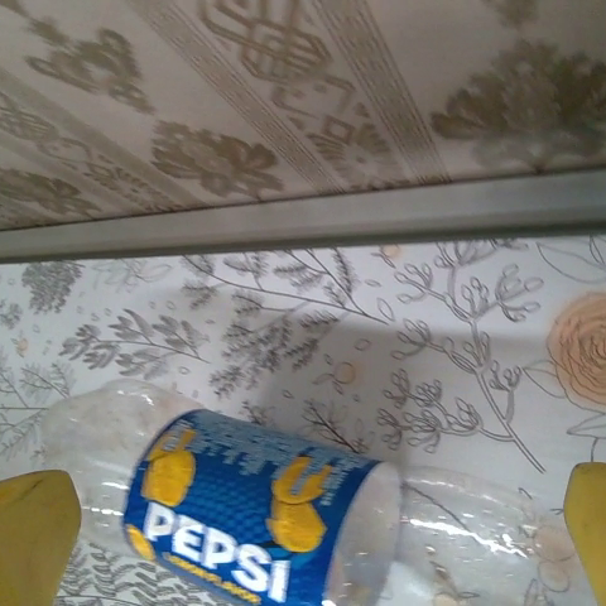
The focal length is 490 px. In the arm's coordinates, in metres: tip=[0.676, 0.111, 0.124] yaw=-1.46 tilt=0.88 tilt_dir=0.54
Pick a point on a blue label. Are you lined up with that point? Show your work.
Blue label: at (237, 504)
Going straight down, the gripper lands at: (444, 479)
Offset right in the image ≈ -0.048 m
Offset up in the image ≈ -0.005 m
Image right, in the arm's axes = (cos(yaw), sin(yaw)) = (cos(-1.46), sin(-1.46)) = (0.111, -0.994)
Image up, in the arm's axes = (-sin(yaw), cos(yaw)) = (0.994, 0.111)
Move = offset right * image right + offset up * image up = -0.048 * (0.111, -0.994) + (-0.005) * (0.994, 0.111) = (-0.010, 0.047) m
Target = tip + move = (0.676, 0.111) + (-0.010, 0.047) = (0.666, 0.158) m
Length of the move = sqrt((-0.010)^2 + 0.047^2) = 0.048 m
Lined up (within 0.02 m)? 0.048 >= 0.02, so no
